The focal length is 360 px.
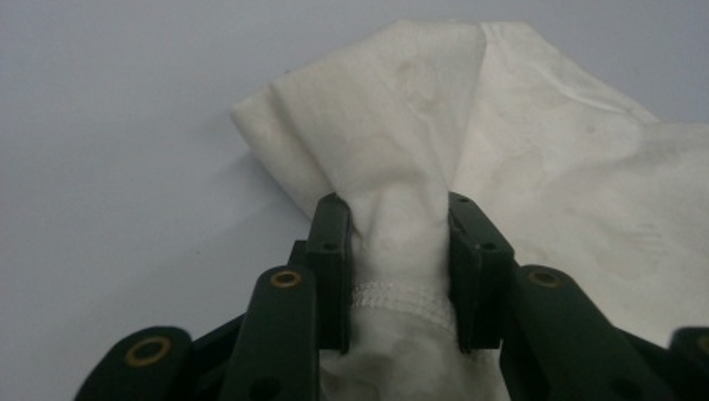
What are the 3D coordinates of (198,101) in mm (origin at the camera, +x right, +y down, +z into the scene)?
(-57, -36, 132)

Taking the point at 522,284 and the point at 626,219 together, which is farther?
the point at 626,219

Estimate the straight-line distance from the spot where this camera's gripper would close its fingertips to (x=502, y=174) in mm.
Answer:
41

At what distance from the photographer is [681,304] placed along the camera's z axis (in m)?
0.10

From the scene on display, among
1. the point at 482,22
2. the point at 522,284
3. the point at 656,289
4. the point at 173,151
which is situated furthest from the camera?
the point at 482,22

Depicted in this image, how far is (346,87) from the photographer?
0.08 m

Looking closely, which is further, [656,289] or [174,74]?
[174,74]

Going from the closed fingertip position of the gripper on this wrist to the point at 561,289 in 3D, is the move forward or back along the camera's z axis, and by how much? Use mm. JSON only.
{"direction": "back", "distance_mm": 45}

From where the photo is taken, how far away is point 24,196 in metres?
0.11

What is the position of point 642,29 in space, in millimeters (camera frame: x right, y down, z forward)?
(158, -93, 196)

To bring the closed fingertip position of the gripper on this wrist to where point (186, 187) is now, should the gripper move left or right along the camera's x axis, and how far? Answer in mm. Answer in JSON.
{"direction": "left", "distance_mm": 64}

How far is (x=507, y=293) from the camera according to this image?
70mm

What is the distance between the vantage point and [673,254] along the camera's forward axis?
0.11 meters

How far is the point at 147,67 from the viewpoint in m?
0.14

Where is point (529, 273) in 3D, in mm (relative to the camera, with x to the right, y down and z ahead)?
(35, 15, 72)

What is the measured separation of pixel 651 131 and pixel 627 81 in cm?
3.5

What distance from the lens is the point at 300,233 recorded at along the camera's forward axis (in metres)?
0.11

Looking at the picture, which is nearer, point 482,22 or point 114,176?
point 114,176

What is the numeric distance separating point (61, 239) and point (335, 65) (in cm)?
9.2

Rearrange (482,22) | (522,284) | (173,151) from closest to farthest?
(522,284) → (173,151) → (482,22)

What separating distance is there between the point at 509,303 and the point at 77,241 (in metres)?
0.12

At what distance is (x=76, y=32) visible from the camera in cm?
14.0

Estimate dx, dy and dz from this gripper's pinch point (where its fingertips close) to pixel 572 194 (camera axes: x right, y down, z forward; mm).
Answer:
(58, -8, 1)

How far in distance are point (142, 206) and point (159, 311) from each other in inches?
1.32

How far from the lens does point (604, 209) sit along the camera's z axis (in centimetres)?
11.2

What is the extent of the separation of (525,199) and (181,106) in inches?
4.80
